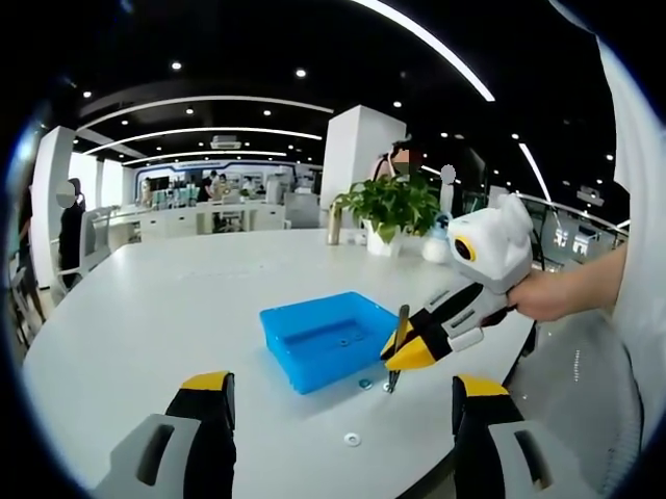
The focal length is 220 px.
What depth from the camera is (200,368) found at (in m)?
0.223

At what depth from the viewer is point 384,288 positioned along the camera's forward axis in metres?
0.540

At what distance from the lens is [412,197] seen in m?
0.699

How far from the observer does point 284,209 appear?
254.7 centimetres

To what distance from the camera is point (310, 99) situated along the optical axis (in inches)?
103.58

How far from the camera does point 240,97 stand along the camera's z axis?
91.72 inches

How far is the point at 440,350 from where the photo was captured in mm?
179

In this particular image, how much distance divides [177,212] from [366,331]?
99.42 inches

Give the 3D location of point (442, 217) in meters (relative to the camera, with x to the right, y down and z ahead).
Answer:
(0.370, -0.199, 0.763)

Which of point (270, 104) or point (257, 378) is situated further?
point (270, 104)

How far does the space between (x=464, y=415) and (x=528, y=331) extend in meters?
0.493

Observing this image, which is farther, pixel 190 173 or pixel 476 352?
pixel 190 173

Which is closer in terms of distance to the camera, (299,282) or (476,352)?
(476,352)

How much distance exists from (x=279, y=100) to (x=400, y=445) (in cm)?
393.0

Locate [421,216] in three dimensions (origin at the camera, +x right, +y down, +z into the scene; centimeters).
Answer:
(26.2, -18.3, 70.7)

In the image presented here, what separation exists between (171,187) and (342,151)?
4034 millimetres

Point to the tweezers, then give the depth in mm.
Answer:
(402, 320), 211 mm

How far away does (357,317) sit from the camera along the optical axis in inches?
14.66
